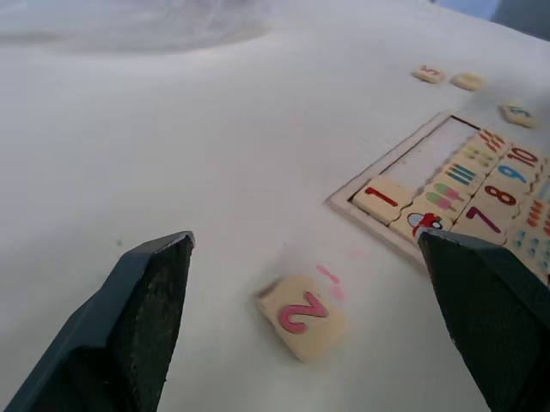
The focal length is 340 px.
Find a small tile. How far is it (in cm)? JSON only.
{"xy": [310, 324], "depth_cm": 14.9}
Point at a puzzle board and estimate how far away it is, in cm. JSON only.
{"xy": [459, 178], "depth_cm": 24.0}
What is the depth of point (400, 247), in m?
0.188
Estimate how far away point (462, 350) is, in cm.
8.1
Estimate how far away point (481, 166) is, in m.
0.256
